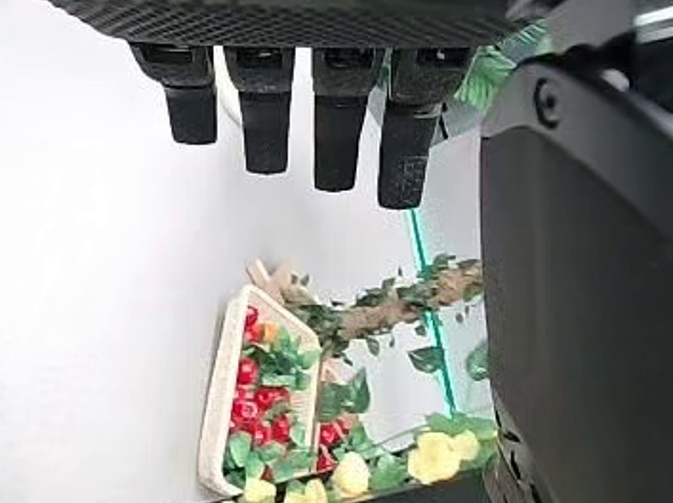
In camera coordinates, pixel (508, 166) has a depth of 8 centimetres.
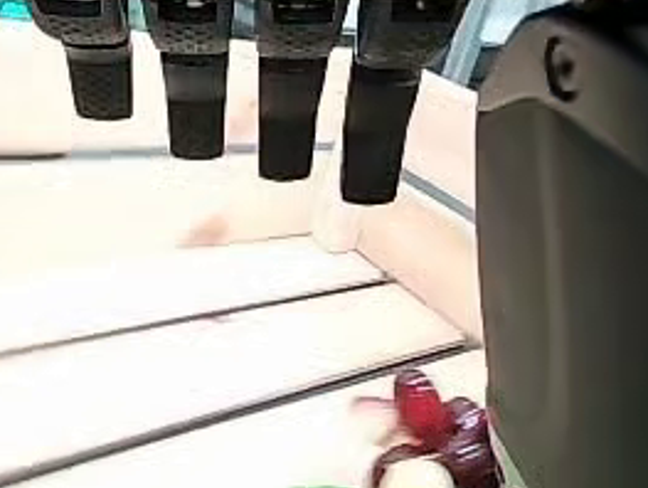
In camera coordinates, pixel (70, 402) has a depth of 28 centimetres.
